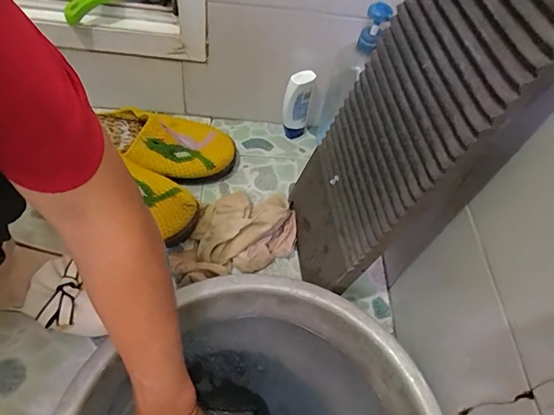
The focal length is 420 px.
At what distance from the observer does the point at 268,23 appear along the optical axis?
0.697 m

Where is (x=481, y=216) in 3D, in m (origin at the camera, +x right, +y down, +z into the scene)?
(0.186, 0.009, 0.396)

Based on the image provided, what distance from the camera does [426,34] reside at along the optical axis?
0.375 m

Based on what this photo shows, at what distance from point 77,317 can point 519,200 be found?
489mm

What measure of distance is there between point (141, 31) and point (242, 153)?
257 millimetres

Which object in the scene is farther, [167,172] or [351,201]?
[167,172]

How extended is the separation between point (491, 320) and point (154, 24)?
628 mm

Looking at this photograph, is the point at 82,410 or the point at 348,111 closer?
the point at 82,410

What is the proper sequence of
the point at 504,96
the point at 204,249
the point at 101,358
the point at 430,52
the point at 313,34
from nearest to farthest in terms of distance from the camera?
1. the point at 504,96
2. the point at 430,52
3. the point at 101,358
4. the point at 204,249
5. the point at 313,34

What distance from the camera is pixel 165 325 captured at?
0.350 metres

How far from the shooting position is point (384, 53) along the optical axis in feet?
1.464

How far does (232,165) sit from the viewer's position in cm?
69.4

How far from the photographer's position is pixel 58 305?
500mm

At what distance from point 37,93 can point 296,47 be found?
53.6 centimetres

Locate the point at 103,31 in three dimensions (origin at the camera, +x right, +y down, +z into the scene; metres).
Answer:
(-0.280, -0.286, 0.675)

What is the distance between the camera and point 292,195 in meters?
0.648

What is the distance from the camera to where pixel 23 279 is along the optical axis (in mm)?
492

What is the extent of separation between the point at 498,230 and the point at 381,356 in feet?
0.569

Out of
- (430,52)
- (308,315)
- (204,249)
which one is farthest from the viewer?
(204,249)

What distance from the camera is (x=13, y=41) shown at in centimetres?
22.4

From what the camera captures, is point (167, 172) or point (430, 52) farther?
point (167, 172)

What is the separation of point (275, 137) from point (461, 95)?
1.515ft

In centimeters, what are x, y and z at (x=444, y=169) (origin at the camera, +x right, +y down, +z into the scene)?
(13.3, -3.0, 34.3)
